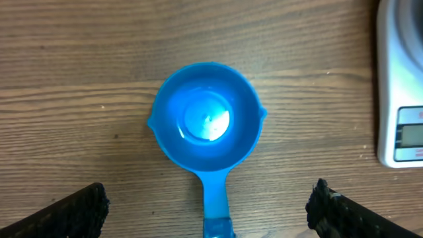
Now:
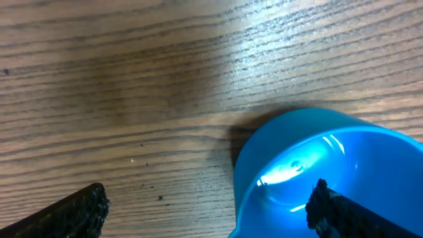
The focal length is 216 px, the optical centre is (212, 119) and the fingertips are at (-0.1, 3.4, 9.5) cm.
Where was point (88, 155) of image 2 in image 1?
[75, 101]
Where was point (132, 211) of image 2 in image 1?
[95, 145]
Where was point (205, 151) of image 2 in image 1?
[149, 103]
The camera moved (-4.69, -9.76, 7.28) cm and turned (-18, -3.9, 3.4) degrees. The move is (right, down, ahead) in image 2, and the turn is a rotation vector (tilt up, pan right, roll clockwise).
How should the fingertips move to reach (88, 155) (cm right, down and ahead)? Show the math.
Match in image 1: (75, 101)
Lens distortion: small
Corrected for the turn = (75, 101) rotated by (18, 3.9, -3.4) degrees = (83, 39)
Parallax in y = 39 - 155 = -116 px
Pixels from centre = 39 - 119 = -80 px
Depth = (focal length * move down - pixels from centre * move ahead) / parallax = (216 * (-9.76) - (-80) * 7.28) / (-116) = (-2108.16 - (-582.4)) / (-116) = -1525.76 / (-116) = 13.2 cm
Right of the camera = (x - centre x) * depth / focal length = (88 - 212) * 13.2 / 216 = -7.6 cm
Down from the camera = (y - centre y) * depth / focal length = (155 - 119) * 13.2 / 216 = 2.2 cm
Offset = (right, down, depth) - fingertips = (-7.6, 2.2, 13.2) - (-0.1, 3.4, 9.5) = (-7.5, -1.2, 3.7) cm
Is that point where the fingertips would close? no
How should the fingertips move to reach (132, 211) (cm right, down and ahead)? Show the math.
Match in image 1: (95, 145)
Lens distortion: small
Corrected for the turn = (95, 145) rotated by (18, 3.9, -3.4) degrees = (112, 83)
Parallax in y = 83 - 211 = -128 px
Pixels from centre = 83 - 119 = -36 px
Depth = (focal length * move down - pixels from centre * move ahead) / parallax = (216 * (-9.76) - (-36) * 7.28) / (-128) = (-2108.16 - (-262.08)) / (-128) = -1846.08 / (-128) = 14.4 cm
Right of the camera = (x - centre x) * depth / focal length = (132 - 212) * 14.4 / 216 = -5.3 cm
Down from the camera = (y - centre y) * depth / focal length = (211 - 119) * 14.4 / 216 = 6.1 cm
Offset = (right, down, depth) - fingertips = (-5.3, 6.1, 14.4) - (-0.1, 3.4, 9.5) = (-5.2, 2.7, 4.9) cm
Is that point where the fingertips would close? no
